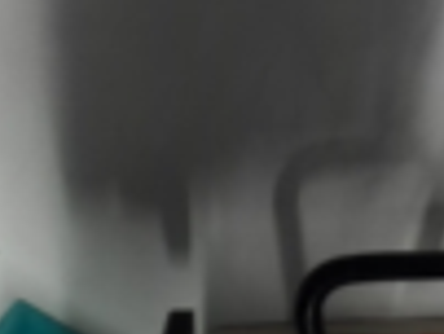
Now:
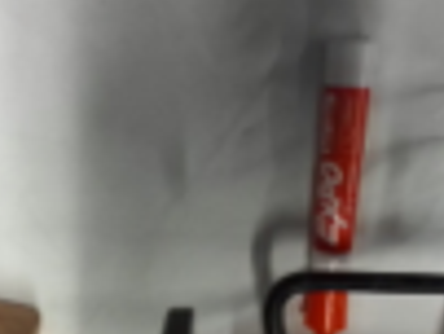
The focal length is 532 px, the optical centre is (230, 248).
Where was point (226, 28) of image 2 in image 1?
out of view
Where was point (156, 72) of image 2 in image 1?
out of view
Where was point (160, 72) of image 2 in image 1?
out of view
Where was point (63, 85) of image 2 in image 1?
out of view
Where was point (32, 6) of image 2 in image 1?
out of view
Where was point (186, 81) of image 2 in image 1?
out of view
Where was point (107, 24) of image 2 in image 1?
out of view
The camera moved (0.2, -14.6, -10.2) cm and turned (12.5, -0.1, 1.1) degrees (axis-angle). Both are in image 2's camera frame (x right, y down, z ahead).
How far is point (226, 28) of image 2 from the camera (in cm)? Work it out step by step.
Same point in image 1: out of view, so can't triangulate
Estimated depth ≈ 20.7 cm
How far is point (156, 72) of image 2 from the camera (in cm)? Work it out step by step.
Same point in image 1: out of view, so can't triangulate
Estimated depth ≈ 20.9 cm
